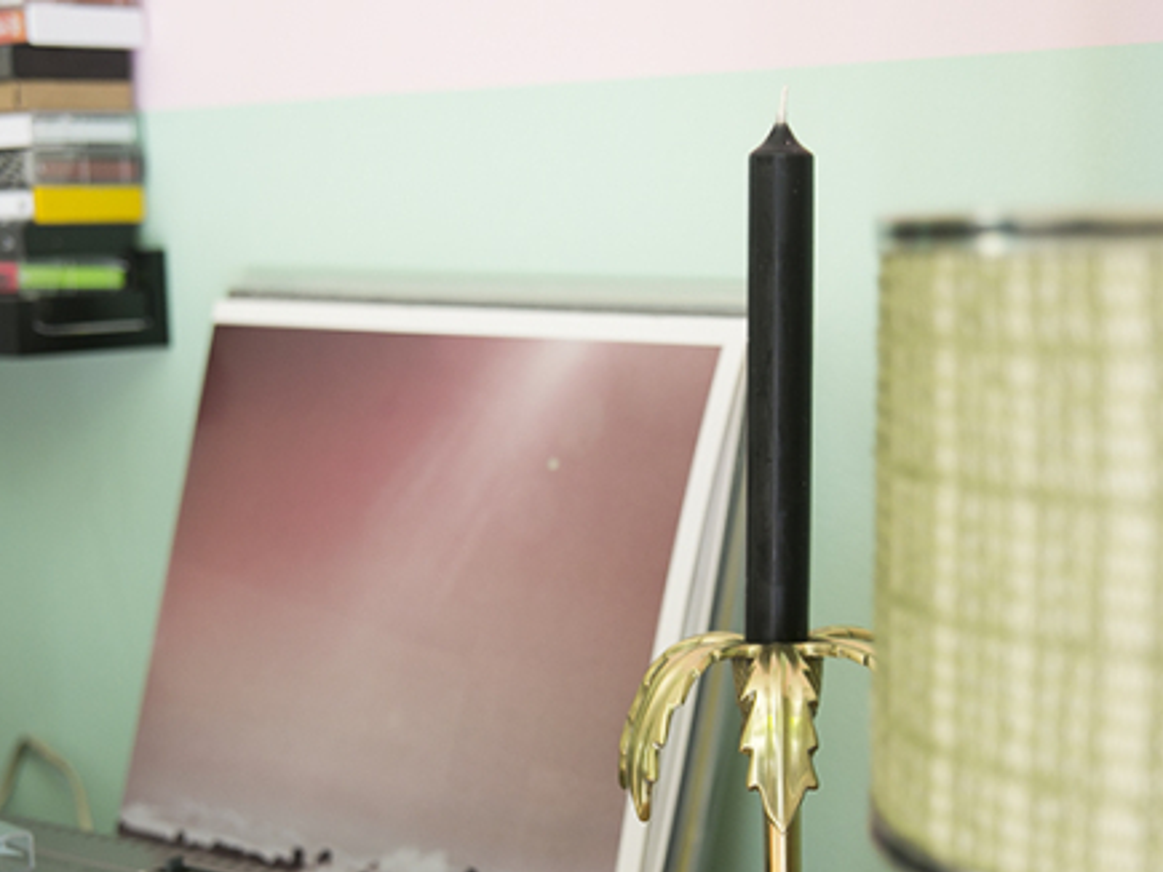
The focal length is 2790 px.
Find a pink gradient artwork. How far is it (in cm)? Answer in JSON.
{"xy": [423, 629], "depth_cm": 119.8}
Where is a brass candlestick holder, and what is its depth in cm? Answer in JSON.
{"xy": [782, 771], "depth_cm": 97.2}
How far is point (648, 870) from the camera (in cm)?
111.9
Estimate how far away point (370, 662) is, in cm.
121.6
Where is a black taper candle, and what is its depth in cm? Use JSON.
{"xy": [779, 389], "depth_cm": 96.8}
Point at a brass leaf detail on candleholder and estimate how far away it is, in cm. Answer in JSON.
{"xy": [664, 704], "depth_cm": 96.1}
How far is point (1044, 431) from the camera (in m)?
0.700
